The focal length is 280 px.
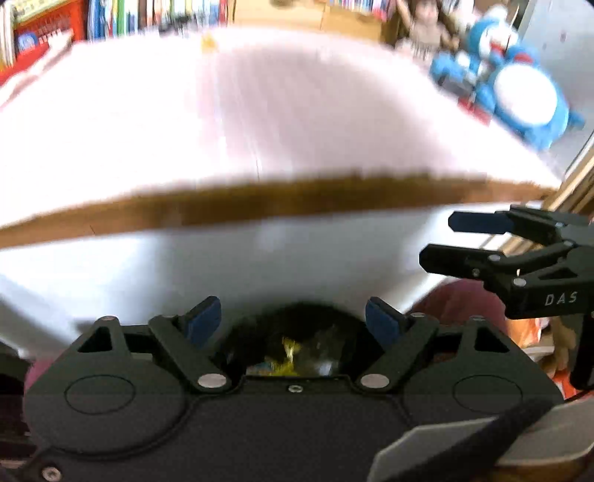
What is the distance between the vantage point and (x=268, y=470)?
0.034 metres

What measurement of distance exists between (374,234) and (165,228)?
0.266 metres

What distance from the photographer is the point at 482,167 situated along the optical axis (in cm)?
26.8

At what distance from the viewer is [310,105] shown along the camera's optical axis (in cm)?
26.2

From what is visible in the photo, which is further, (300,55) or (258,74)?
(300,55)

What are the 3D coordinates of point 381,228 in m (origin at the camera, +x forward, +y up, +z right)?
(0.365, 0.008, 0.118)

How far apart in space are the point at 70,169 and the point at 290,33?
0.541 metres

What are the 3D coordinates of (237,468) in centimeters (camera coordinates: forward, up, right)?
(3.4, -4.0, -1.0)

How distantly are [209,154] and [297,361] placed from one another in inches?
15.01

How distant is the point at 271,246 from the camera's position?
0.328m

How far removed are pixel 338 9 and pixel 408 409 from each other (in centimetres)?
82.2

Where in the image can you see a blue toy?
(520,96)

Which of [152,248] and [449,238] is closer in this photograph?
[152,248]

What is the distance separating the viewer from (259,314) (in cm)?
38.9

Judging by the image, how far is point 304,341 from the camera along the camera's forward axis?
45.5 centimetres

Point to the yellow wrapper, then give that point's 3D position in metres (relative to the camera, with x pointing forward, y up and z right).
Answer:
[288,352], at (0.446, -0.202, -0.011)

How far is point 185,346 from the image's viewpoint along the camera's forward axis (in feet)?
0.245

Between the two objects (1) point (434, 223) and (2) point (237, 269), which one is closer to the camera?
(2) point (237, 269)

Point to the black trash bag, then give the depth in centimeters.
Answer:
(256, 334), 40.3 centimeters

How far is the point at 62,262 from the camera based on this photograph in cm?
24.5
